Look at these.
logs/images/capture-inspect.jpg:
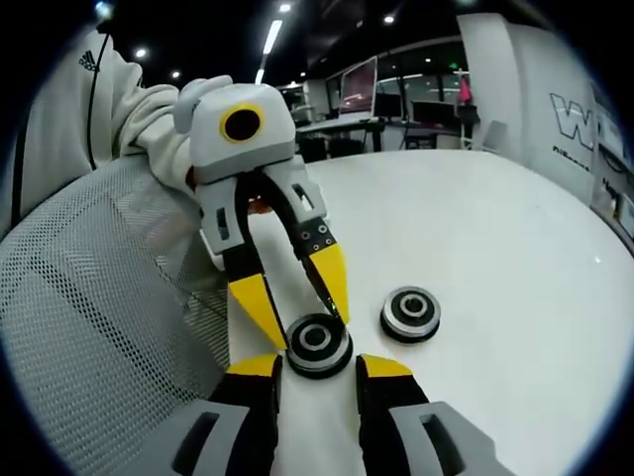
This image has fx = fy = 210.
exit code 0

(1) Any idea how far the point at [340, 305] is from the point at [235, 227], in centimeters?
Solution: About 8.0cm.
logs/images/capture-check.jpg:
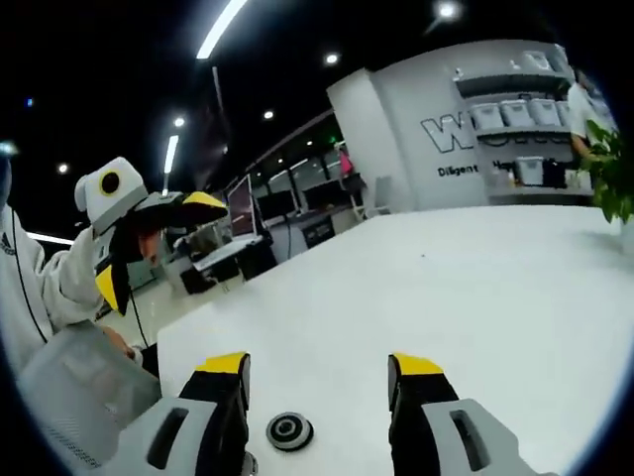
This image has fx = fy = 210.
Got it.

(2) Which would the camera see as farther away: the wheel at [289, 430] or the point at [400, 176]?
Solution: The point at [400, 176].
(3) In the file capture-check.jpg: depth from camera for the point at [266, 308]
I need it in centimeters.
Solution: About 44.1cm.
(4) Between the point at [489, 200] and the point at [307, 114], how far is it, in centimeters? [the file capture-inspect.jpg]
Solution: About 425.0cm.
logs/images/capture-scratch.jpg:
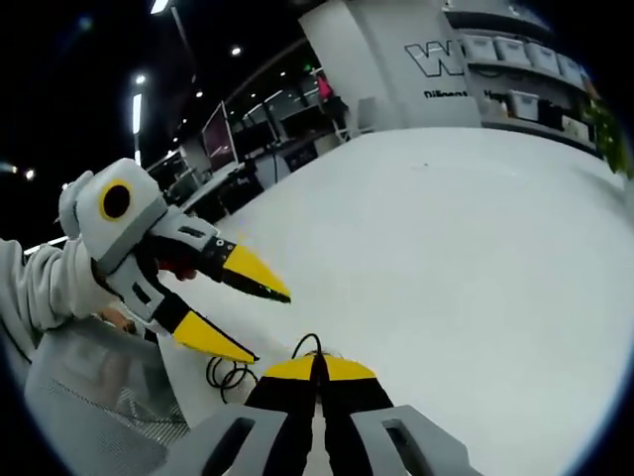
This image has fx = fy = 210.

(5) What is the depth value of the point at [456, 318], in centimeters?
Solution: About 13.8cm.
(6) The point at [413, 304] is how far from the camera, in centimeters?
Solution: About 16.6cm.
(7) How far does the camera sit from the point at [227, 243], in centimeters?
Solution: About 13.3cm.
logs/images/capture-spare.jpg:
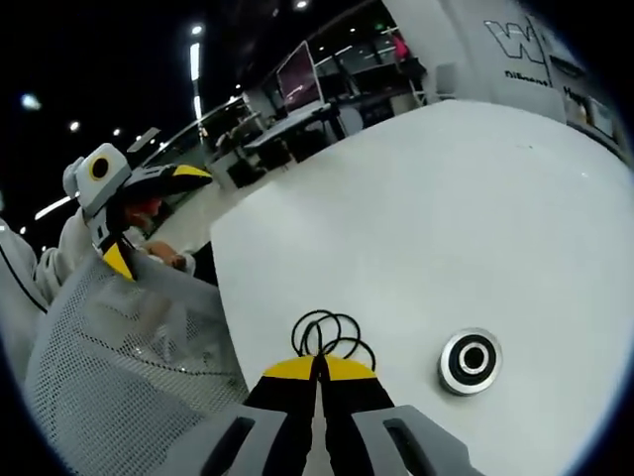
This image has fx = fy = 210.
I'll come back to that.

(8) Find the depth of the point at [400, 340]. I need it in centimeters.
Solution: About 12.9cm.
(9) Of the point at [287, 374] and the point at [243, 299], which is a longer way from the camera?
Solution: The point at [243, 299].
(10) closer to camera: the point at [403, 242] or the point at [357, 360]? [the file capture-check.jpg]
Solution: The point at [357, 360].
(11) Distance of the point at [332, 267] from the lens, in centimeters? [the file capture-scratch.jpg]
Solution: About 24.4cm.
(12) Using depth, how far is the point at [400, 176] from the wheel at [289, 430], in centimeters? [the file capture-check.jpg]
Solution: About 247.0cm.
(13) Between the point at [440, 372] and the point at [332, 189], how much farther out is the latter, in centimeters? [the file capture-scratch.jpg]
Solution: About 33.4cm.
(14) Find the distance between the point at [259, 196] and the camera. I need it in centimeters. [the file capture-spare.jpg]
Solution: About 45.7cm.
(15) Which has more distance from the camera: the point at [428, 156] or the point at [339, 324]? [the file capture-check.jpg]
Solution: The point at [428, 156].
